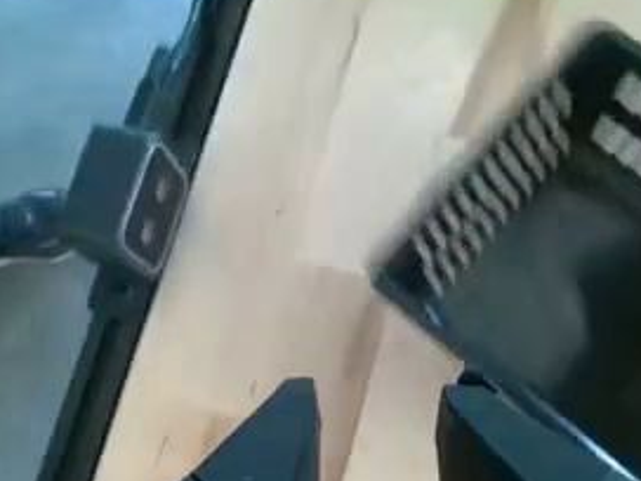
**Question:** The spot at (613, 460) from the spot at (366, 359), distance, in centimetres?
**Answer:** 10.1 cm

**Question:** How distant is the spot at (486, 312) from the spot at (1, 109), in centimetres?
**Answer:** 110.7 cm

**Question:** What is the true 3D distance from the spot at (38, 121) to the spot at (114, 199), in centimetres?
**Answer:** 102.7 cm

**Question:** Which is nearer to us in this shot, the spot at (38, 121) or the spot at (613, 460)?
**Answer:** The spot at (613, 460)

**Question:** Camera distance of the spot at (1, 109), in centimetres?
**Answer:** 122.3 cm

**Question:** How far is the spot at (366, 359) from where the picture was taken, in centimetres?
**Answer:** 30.5 cm

